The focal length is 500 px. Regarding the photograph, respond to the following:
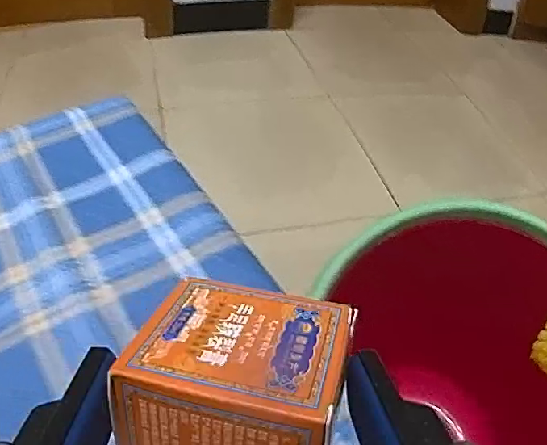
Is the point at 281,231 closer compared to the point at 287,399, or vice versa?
the point at 287,399

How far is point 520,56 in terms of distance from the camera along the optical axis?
6.201ft

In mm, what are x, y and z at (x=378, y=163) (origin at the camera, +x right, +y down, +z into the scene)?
(270, -150, 1247)

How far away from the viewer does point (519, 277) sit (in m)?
0.36

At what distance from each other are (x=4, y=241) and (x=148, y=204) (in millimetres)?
91

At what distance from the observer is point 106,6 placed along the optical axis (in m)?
1.73

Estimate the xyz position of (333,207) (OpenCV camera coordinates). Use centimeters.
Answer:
(13.6, -3.3, 112.3)

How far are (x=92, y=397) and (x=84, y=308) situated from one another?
0.16m

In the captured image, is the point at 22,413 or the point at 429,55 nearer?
the point at 22,413

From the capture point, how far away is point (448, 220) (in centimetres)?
34.3

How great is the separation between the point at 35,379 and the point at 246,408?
16.2 cm

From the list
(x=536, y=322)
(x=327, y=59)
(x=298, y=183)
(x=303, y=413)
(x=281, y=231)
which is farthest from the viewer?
(x=327, y=59)

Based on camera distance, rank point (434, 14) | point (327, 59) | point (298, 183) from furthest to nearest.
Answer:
point (434, 14) → point (327, 59) → point (298, 183)

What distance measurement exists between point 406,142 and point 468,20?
3.411 ft

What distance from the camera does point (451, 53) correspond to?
1784mm

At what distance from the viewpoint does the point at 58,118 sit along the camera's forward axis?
1.150 feet

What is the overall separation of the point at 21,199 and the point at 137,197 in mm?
77

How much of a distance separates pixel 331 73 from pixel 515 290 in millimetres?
1307

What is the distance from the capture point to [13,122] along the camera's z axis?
1.26m

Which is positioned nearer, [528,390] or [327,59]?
[528,390]

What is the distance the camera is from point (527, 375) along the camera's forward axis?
394 millimetres

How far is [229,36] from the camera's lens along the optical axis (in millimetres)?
1681

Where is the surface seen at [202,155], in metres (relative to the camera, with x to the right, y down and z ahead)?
(-0.173, -0.165, 1.210)
